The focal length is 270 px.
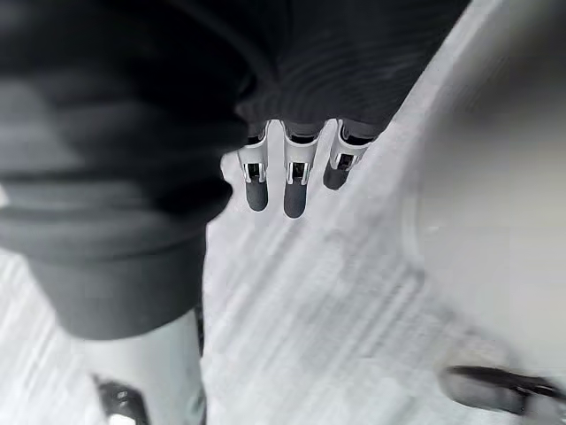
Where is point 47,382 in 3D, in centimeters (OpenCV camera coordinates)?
(-90.4, 63.4, 103.6)

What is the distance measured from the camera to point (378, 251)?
544 millimetres

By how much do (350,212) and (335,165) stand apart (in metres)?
0.447

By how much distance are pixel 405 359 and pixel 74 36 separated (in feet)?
2.000

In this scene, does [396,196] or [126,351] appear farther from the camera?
[396,196]

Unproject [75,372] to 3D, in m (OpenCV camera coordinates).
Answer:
(-0.717, 0.536, 0.947)

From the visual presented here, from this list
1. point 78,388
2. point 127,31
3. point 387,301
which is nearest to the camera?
point 127,31

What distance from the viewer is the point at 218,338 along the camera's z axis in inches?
26.85

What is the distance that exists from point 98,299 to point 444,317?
22.66 inches

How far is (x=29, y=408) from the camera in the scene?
108.6cm

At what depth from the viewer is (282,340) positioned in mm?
606

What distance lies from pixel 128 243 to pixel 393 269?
1.817ft

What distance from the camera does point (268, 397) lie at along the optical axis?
1.977 ft

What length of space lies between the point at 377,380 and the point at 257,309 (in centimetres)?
28.9

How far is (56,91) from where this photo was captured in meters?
0.036

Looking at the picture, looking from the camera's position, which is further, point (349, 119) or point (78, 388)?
point (78, 388)

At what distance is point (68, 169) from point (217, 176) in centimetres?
2.8

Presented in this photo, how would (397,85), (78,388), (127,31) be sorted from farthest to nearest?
(78,388), (397,85), (127,31)

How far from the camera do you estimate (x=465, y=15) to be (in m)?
0.513

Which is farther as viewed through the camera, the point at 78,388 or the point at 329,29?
the point at 78,388

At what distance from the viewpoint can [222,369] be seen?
665 millimetres

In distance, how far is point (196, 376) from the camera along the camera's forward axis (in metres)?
0.065

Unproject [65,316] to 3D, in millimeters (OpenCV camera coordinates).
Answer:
(-39, 17, 49)
